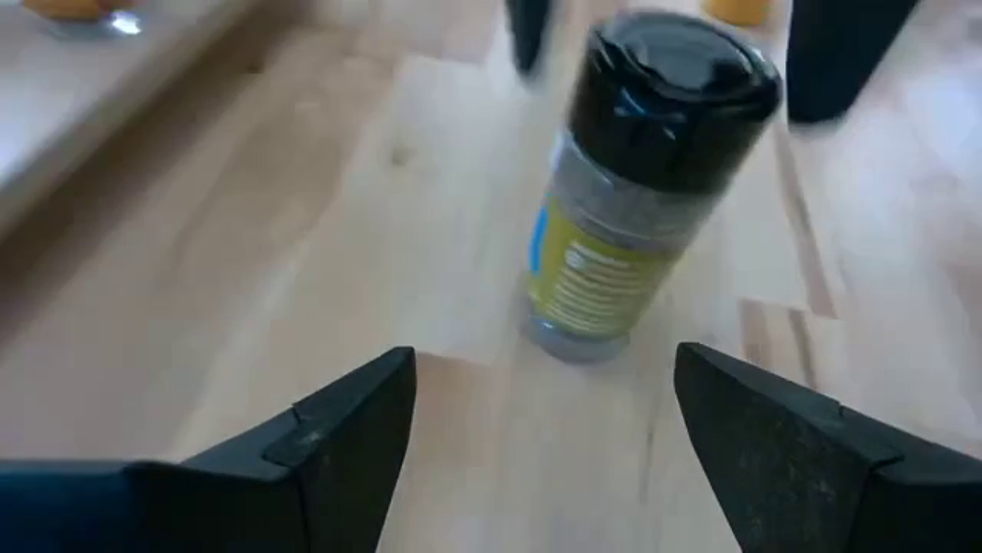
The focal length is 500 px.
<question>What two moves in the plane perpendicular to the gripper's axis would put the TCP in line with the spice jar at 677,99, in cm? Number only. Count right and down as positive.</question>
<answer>[2.6, -5.6]</answer>
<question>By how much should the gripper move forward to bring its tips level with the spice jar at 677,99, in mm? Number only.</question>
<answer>8</answer>
